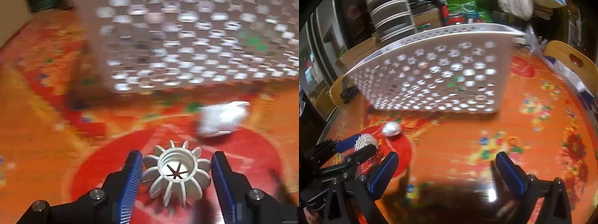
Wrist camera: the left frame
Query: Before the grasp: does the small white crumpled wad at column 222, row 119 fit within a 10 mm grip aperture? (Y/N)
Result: N
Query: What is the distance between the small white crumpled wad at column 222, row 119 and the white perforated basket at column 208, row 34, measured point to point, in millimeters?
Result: 67 mm
